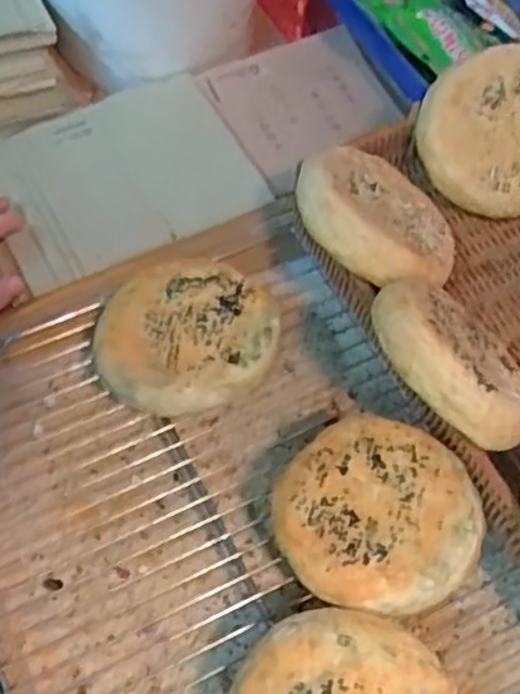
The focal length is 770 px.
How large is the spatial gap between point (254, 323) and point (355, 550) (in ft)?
0.540

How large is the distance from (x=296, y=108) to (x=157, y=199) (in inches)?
5.71

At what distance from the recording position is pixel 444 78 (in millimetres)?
560

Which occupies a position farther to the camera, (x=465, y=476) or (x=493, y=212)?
(x=493, y=212)

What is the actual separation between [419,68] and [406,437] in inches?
14.46

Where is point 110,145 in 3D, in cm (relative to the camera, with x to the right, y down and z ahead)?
(-13.1, -17.3, 72.3)

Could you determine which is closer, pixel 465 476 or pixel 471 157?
pixel 465 476

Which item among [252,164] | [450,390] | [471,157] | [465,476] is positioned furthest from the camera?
[252,164]

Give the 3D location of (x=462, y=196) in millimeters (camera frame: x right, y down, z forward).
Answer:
(145, -105, 568)

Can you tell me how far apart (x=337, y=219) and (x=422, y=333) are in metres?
0.108

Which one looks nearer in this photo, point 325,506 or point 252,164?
point 325,506

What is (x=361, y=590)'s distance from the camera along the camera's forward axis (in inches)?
16.01

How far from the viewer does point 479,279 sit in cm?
55.7

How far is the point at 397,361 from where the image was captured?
0.419 metres

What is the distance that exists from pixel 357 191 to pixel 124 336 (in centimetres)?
17.7

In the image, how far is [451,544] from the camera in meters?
0.418

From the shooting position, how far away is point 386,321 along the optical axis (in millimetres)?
430

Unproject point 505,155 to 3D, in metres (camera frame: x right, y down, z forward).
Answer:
(0.172, -0.131, 0.562)

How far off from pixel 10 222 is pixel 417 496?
1.242 feet

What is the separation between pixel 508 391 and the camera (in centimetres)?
43.5

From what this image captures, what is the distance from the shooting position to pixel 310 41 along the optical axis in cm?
73.9

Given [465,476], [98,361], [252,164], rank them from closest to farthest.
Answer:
[465,476], [98,361], [252,164]

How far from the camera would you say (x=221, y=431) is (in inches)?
21.96
